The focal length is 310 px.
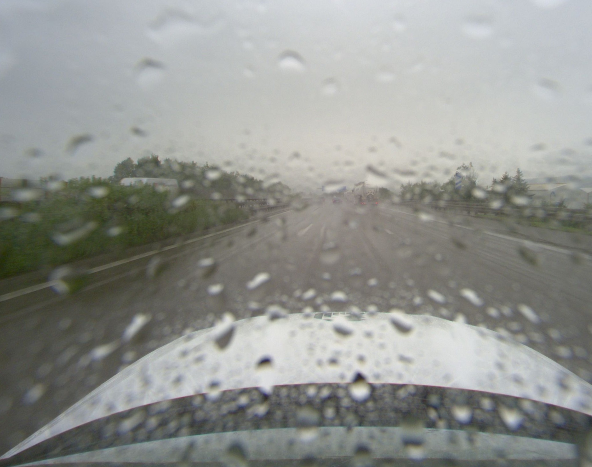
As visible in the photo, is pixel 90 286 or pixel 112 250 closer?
pixel 90 286

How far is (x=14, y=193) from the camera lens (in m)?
9.71

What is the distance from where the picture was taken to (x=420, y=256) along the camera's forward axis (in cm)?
737

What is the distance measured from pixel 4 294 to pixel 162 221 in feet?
17.4

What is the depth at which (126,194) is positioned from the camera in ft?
37.0

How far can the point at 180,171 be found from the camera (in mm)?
59129

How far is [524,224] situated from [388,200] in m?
25.7

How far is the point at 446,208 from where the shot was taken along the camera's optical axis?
2737 cm

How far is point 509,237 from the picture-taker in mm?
10067

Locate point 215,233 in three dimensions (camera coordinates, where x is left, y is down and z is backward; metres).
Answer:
(3.36, -0.08, -14.13)

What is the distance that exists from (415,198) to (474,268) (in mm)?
54548

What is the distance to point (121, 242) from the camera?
9841 mm

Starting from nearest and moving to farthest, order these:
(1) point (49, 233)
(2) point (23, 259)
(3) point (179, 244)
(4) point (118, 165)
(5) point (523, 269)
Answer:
(5) point (523, 269), (2) point (23, 259), (1) point (49, 233), (3) point (179, 244), (4) point (118, 165)

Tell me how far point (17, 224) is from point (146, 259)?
12.0ft

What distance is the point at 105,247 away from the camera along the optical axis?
368 inches

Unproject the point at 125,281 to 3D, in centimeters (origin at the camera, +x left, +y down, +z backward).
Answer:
(496, 131, -1022)

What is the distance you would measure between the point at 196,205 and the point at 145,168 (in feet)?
130

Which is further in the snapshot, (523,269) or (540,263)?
(540,263)

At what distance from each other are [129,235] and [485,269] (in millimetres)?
9825

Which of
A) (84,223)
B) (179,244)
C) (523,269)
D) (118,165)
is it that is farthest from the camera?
(118,165)

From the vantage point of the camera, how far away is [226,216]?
18.5 metres

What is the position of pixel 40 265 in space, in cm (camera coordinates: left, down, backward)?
(534, 59, -751)

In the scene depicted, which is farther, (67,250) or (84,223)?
(84,223)
